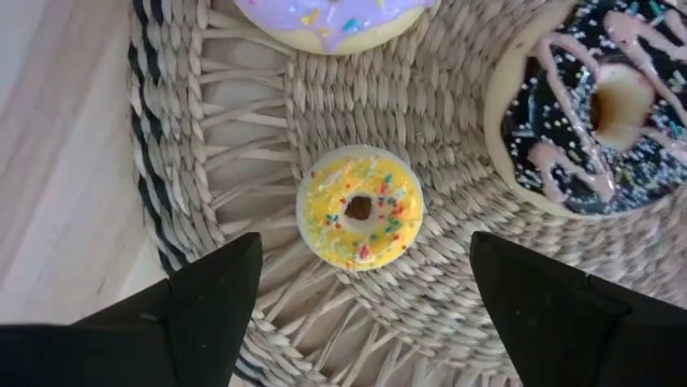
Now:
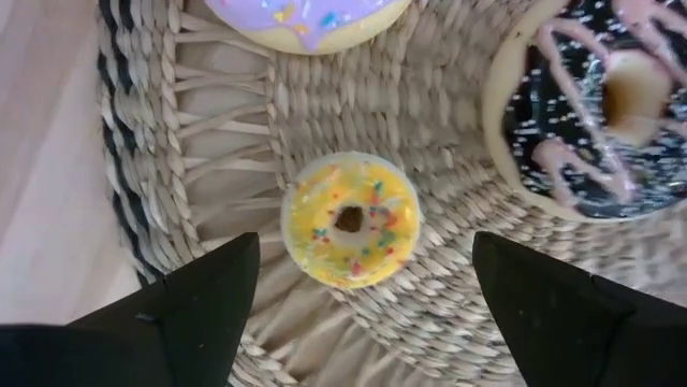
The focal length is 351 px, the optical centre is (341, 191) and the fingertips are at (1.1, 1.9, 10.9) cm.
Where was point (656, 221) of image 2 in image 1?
[635, 220]
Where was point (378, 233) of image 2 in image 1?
[386, 221]
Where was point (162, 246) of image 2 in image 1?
[184, 228]
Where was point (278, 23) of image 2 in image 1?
[303, 25]
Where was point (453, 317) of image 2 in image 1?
[448, 302]
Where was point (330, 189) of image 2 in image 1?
[343, 179]
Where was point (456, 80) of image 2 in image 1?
[461, 83]
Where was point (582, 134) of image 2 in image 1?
[572, 138]
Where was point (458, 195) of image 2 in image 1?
[458, 189]
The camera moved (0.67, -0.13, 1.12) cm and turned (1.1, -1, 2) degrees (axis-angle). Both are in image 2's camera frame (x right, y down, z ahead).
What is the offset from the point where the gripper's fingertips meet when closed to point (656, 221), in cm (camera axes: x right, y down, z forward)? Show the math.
In image 1: (635, 220)
Lens distortion: small
Corrected for the turn = (635, 220) rotated by (-1.1, 1, -2) degrees = (647, 217)
Shift in x = 647 − 656 = -9 px, too small to triangulate
Depth ≈ 14.6 cm
Right of the camera ≈ 13.3 cm
Down from the camera ≈ 1.3 cm
From the fingertips = (right, down, depth) − fingertips = (13.3, 1.3, 14.6) − (1.1, 1.9, 10.9) = (12.2, -0.6, 3.7) cm
Would the fingertips close on that exact spot? no
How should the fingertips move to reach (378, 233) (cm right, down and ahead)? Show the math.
In image 1: (386, 221)
Lens distortion: small
Corrected for the turn = (386, 221) rotated by (-1.1, 1, -2) degrees = (393, 226)
Shift in x = 393 − 378 = 15 px
Pixels from centre = 393 − 341 = 52 px
Depth = (focal length × move right − pixels from centre × move ahead) ÷ shift = (351 × 0.67 − 52 × 1.12) ÷ 15 = (235.17 − 58.24) ÷ 15 = 176.93 ÷ 15 = 11.8 cm
Right of the camera = (x − centre x) × depth ÷ focal length = (378 − 341) × 11.8 ÷ 351 = 1.2 cm
Down from the camera = (y − centre y) × depth ÷ focal length = (233 − 191) × 11.8 ÷ 351 = 1.4 cm
From the fingertips = (right, down, depth) − fingertips = (1.2, 1.4, 11.8) − (1.1, 1.9, 10.9) = (0.1, -0.5, 0.9) cm
Would the fingertips close on that exact spot? maybe
